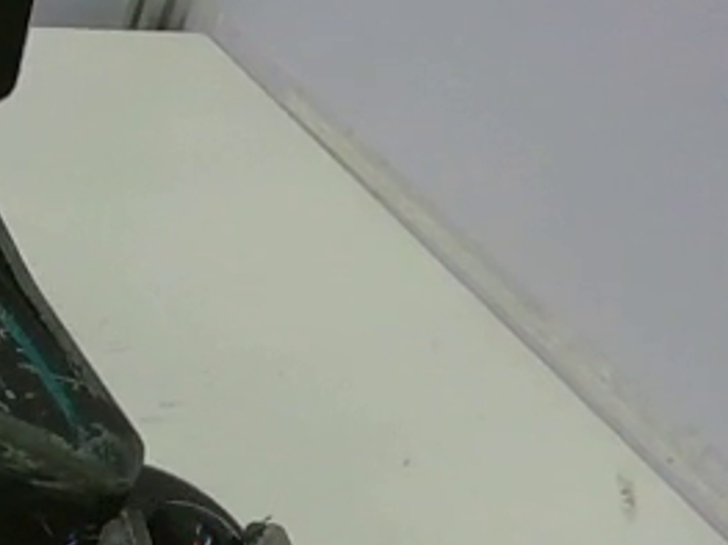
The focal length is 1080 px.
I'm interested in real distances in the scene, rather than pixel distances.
straight-line distance the point at <220, 170> to the point at <305, 468>: 24 centimeters
estimated depth of the point at <211, 491>: 43 centimeters
camera-nearest of the point at <220, 170> and the point at <582, 510>: The point at <582, 510>
the point at <26, 200> / the point at <582, 510> distance: 31 centimeters
the point at <26, 200> z-depth: 54 centimeters
